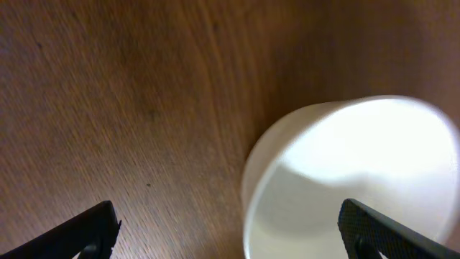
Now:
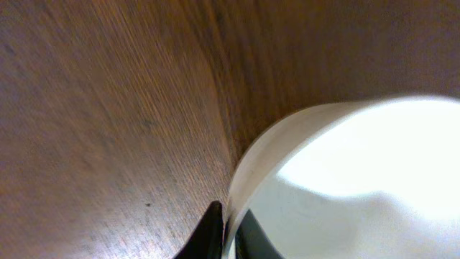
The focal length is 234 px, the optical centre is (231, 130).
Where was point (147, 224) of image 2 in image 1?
[147, 203]
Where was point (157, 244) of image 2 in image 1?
[154, 221]
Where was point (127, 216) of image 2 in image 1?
[130, 195]
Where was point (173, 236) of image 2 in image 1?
[169, 214]
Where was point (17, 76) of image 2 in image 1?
[44, 69]
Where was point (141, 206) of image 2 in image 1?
[142, 186]
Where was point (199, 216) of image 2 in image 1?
[192, 197]
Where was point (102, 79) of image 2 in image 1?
[115, 73]
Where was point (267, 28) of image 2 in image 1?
[253, 37]
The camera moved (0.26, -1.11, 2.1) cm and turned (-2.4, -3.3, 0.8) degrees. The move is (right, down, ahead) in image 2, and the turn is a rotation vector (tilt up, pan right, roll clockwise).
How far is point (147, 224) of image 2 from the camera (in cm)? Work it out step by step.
Same point in image 1: (147, 203)
Lens distortion: small
Corrected for the turn = (147, 203) rotated by (2.4, 3.3, -0.8) degrees = (164, 192)
Shift in y = 192 - 224 = -32 px
Pixels from centre = 192 - 130 = 62 px
Depth = (focal length * move down - pixels from centre * move ahead) / shift = (234 * (-1.11) - 62 * 2.1) / (-32) = (-259.74 - 130.2) / (-32) = -389.94 / (-32) = 12.2 cm
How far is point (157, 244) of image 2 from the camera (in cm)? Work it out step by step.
Same point in image 1: (154, 221)
Lens distortion: small
Corrected for the turn = (154, 221) rotated by (2.4, 3.3, -0.8) degrees = (171, 209)
Shift in y = 209 - 244 = -35 px
Pixels from centre = 209 - 130 = 79 px
Depth = (focal length * move down - pixels from centre * move ahead) / shift = (234 * (-1.11) - 79 * 2.1) / (-35) = (-259.74 - 165.9) / (-35) = -425.64 / (-35) = 12.2 cm
